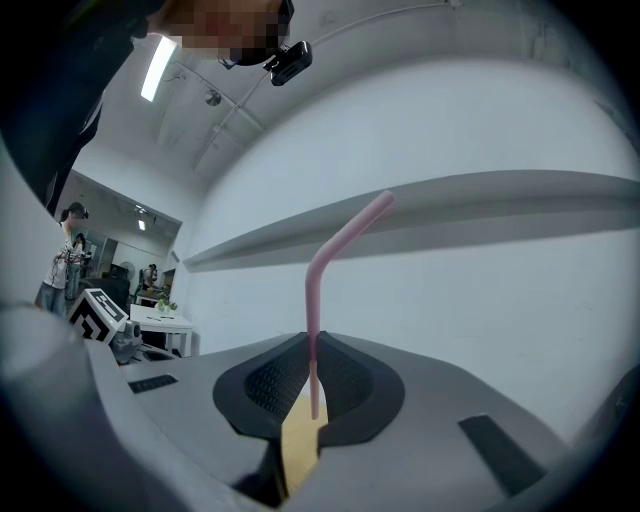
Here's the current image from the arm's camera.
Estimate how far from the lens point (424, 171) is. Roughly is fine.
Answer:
Its depth is about 38 centimeters.
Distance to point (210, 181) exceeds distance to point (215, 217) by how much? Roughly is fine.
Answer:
That's about 101 centimeters.
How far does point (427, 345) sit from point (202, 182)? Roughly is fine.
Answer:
348 centimeters or so.
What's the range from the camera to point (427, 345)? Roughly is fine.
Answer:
I'd say 36 centimeters.
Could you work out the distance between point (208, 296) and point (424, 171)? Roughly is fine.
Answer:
176 centimeters or so.
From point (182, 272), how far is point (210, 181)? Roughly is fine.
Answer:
It comes to 174 centimeters.
